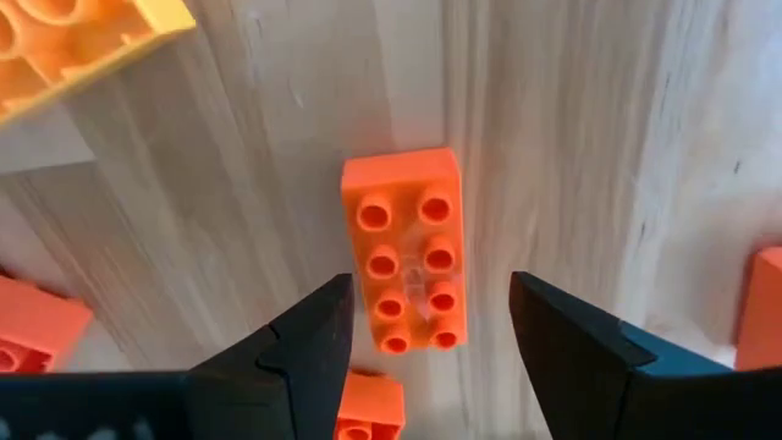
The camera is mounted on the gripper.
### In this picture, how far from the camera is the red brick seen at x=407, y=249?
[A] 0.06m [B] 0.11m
B

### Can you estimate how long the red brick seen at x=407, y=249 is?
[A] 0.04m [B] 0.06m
B

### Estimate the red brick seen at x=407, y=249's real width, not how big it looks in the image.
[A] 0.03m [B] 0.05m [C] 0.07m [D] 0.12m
A

